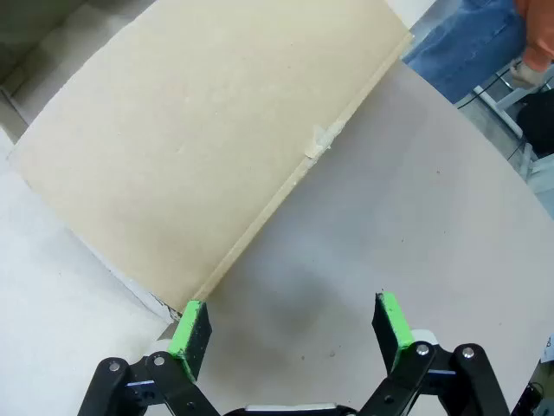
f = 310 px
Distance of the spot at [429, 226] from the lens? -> about 0.282 meters
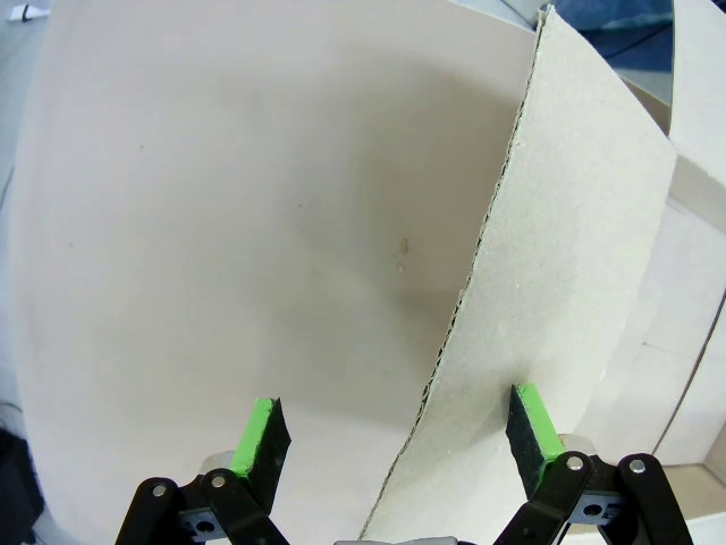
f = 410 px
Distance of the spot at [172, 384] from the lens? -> about 0.286 meters
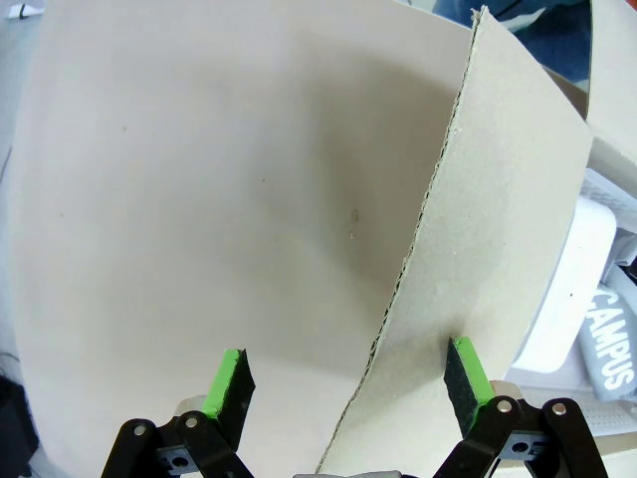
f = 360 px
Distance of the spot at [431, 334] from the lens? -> about 0.130 meters
